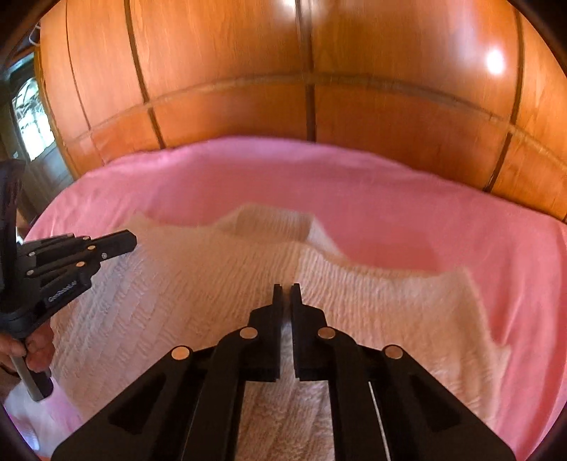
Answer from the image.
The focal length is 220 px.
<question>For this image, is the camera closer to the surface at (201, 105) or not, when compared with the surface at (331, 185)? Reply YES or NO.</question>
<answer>NO</answer>
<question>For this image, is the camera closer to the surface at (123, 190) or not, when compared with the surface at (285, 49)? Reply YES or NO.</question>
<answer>NO</answer>
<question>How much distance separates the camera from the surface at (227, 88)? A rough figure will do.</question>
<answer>326 mm</answer>
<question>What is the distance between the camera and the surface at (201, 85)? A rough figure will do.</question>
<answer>330 mm</answer>
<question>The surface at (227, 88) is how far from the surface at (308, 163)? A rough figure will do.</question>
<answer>216 mm</answer>
